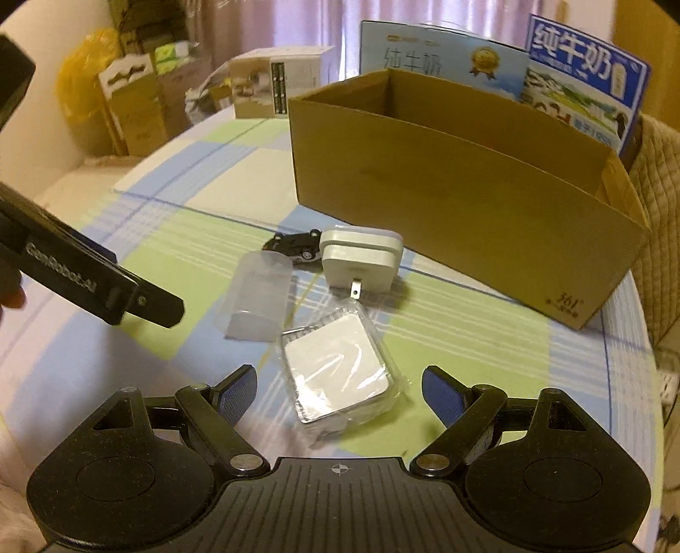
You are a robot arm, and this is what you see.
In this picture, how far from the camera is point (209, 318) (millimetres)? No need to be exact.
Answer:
257 mm.
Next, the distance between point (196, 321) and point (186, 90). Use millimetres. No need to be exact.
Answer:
1181 mm.
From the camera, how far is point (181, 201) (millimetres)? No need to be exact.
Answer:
372 mm.
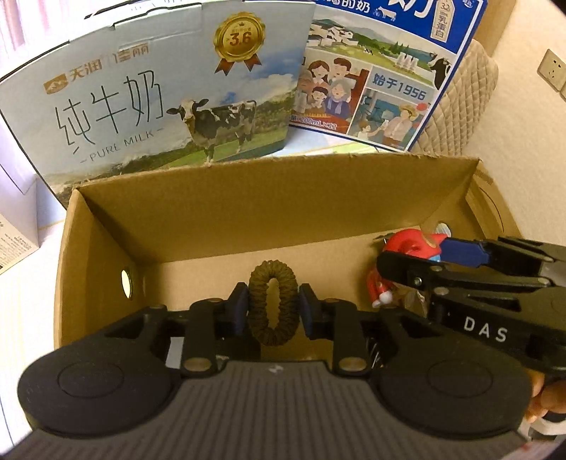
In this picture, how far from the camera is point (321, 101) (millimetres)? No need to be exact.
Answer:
320 mm.
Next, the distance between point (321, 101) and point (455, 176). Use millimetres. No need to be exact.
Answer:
197 mm.
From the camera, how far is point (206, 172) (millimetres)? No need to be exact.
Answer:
147 mm.
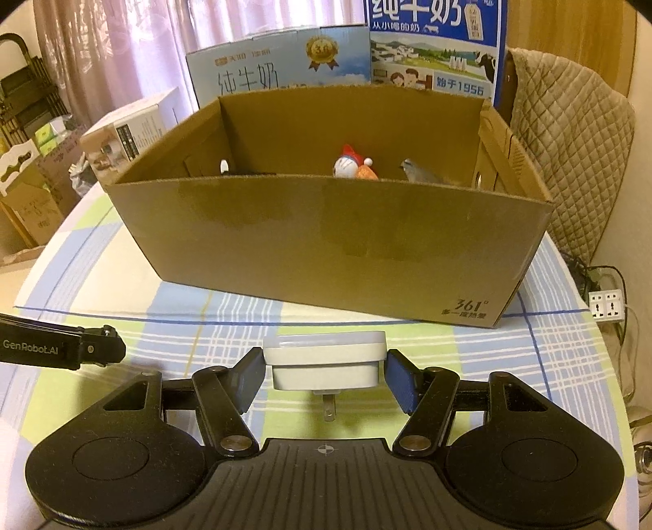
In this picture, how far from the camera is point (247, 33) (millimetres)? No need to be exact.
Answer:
970 mm.
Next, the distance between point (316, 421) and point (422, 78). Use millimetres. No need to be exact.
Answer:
488 mm.
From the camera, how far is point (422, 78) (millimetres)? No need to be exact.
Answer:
387 mm.
